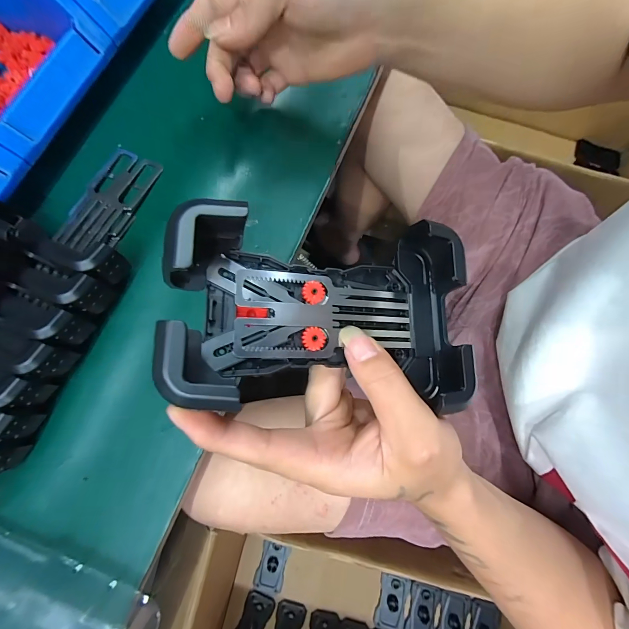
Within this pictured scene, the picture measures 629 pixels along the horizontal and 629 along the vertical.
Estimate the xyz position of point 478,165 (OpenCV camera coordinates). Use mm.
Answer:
(186, -168, 360)

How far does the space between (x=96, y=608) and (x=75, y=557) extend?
0.035 meters

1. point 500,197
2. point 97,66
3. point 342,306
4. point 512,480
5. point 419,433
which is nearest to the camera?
point 419,433

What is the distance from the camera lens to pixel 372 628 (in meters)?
0.661

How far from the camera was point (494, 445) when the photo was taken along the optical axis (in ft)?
1.067

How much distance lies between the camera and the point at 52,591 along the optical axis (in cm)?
19.3

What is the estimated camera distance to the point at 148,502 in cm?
22.3

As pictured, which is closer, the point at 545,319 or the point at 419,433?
the point at 419,433

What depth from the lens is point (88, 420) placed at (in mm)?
231

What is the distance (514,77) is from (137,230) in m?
0.327

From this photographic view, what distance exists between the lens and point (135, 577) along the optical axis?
0.686 ft

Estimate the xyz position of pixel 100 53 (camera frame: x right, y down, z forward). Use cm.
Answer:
(-17.0, -20.8, 25.4)

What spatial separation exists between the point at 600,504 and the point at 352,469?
190 millimetres

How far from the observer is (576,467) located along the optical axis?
231 mm

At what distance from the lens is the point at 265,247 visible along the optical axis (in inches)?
10.31

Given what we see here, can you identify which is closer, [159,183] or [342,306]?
[342,306]

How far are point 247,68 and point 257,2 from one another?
54mm

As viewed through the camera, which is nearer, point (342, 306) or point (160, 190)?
point (342, 306)

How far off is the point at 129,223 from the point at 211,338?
0.571ft

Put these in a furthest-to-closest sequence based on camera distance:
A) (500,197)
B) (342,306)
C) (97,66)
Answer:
(500,197) → (97,66) → (342,306)

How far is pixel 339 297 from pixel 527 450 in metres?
0.249

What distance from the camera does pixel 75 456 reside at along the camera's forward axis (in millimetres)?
224

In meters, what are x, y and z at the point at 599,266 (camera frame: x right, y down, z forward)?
(0.210, -0.035, 0.235)
